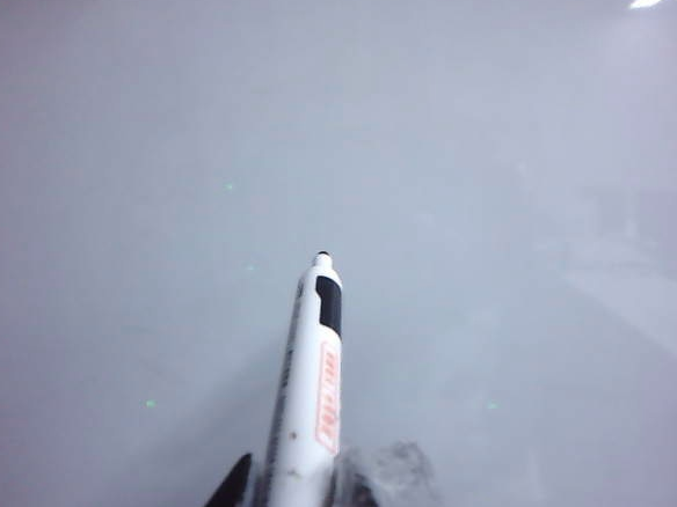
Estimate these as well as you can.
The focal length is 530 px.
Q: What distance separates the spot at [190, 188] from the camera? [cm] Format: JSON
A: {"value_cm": 34.1}
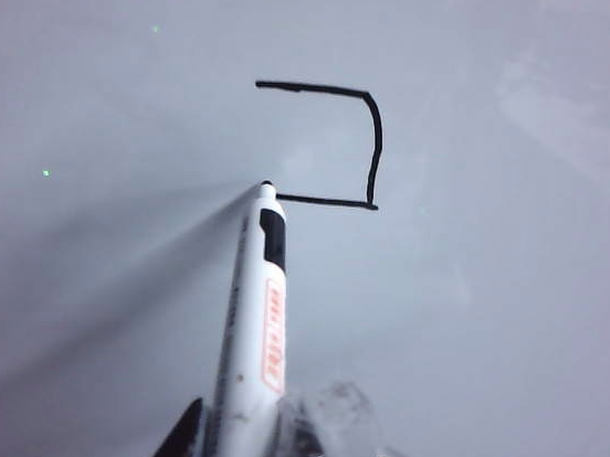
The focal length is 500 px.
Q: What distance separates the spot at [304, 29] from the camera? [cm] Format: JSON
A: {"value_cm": 17.3}
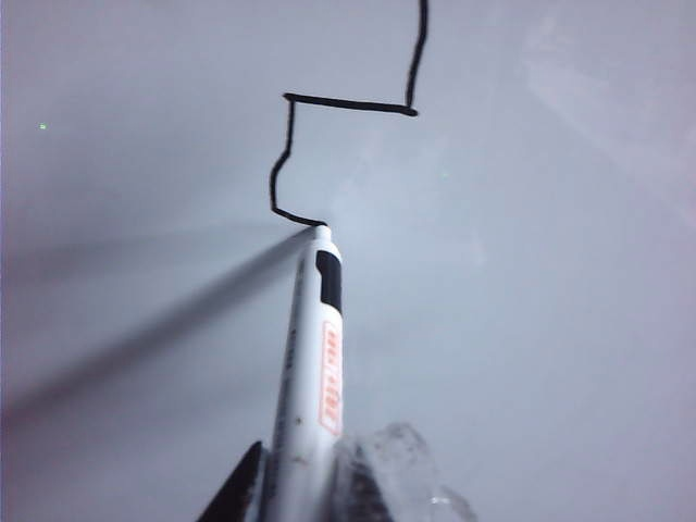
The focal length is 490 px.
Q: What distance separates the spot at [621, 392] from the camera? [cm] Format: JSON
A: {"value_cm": 23.1}
